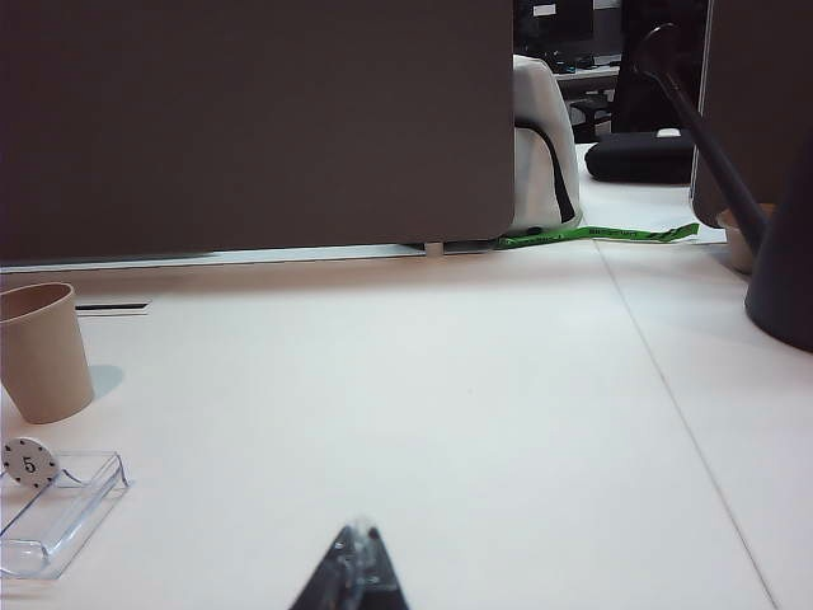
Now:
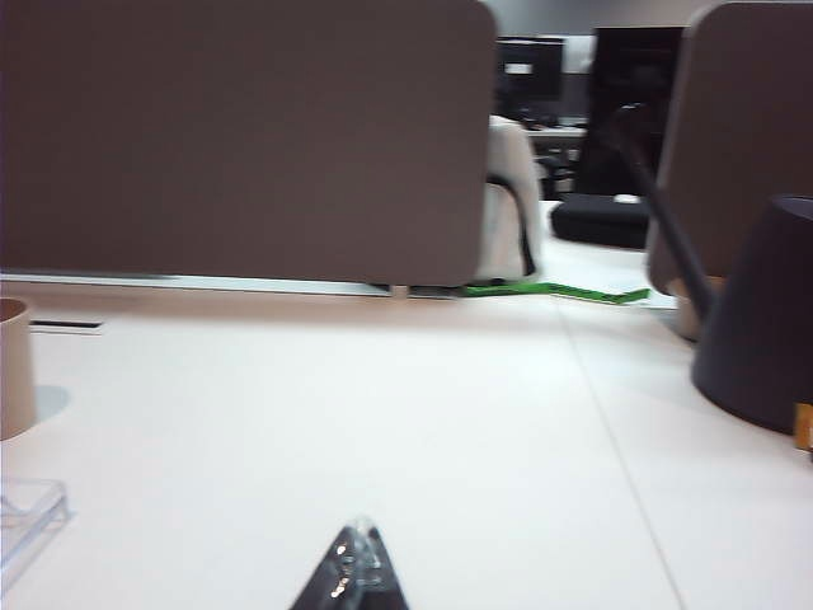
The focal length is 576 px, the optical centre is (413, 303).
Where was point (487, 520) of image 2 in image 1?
[534, 467]
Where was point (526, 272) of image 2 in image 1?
[565, 218]
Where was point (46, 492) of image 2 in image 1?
[105, 463]
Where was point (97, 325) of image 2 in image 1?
[143, 306]
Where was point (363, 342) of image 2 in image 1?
[401, 302]
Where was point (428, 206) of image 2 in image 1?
[457, 158]
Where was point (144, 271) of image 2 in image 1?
[183, 250]
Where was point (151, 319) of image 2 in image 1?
[194, 296]
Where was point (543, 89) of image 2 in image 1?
[573, 29]
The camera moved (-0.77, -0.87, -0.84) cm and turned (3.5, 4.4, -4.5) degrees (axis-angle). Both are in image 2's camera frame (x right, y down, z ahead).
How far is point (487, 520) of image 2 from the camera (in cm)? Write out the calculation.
Same point in image 1: (534, 467)
Lens distortion: small
Without the rotation = (534, 467) rotated by (-3.5, -4.4, 4.5) degrees = (476, 511)
Parallax in x = 476 − 487 = -11 px
Pixels from centre = 476 − 413 = 63 px
Depth = (focal length × move right − pixels from centre × move ahead) / parallax = (576 × (-0.77) − 63 × (-0.84)) / (-11) = (-443.52 − (-52.92)) / (-11) = -390.6 / (-11) = 35.5 cm
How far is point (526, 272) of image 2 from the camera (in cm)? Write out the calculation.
Same point in image 1: (565, 218)
Lens distortion: small
Without the rotation = (565, 218) rotated by (-3.5, -4.4, 4.5) degrees = (522, 265)
Parallax in y = 265 − 272 = -7 px, too small to triangulate
Depth ≈ 77.4 cm
